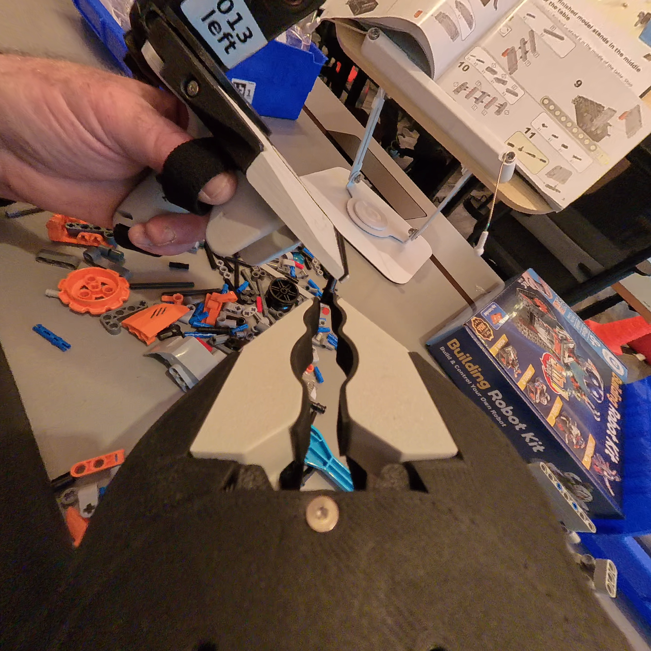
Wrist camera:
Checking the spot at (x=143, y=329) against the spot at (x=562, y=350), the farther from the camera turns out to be the spot at (x=562, y=350).
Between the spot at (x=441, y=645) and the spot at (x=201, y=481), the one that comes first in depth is the spot at (x=441, y=645).
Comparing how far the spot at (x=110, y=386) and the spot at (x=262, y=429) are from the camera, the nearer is the spot at (x=262, y=429).
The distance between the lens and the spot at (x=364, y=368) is 8.7cm.
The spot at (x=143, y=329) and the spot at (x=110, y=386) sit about 4.2cm from each other.
